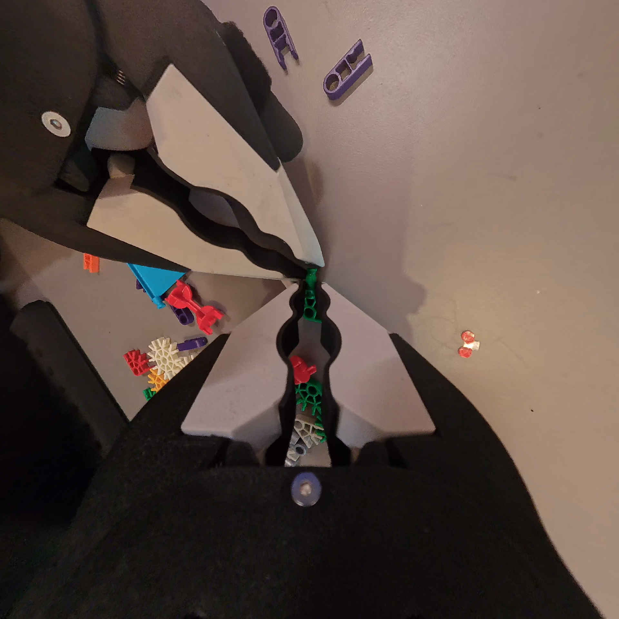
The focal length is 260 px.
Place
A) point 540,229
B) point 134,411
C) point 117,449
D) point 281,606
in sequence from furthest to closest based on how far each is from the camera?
1. point 134,411
2. point 540,229
3. point 117,449
4. point 281,606

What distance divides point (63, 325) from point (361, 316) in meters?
0.32

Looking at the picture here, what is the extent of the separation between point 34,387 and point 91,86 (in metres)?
0.34

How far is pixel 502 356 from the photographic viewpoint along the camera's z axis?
0.13 meters

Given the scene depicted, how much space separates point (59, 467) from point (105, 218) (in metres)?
0.32

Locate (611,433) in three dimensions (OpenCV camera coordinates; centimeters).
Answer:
(14.5, 6.0, 12.5)

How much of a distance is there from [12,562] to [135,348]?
0.20 m

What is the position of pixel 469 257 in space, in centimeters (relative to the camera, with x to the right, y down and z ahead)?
(7.9, -2.6, 12.8)

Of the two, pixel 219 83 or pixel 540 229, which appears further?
pixel 540 229

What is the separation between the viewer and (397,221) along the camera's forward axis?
5.36 inches

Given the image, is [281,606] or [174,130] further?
[174,130]

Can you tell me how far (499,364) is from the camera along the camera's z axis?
0.443 feet

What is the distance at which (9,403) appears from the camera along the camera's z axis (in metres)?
0.25

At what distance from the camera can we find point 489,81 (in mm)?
110

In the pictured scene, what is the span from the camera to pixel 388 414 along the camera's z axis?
6.8cm

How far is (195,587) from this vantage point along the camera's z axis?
0.04 metres

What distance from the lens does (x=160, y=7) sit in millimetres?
62
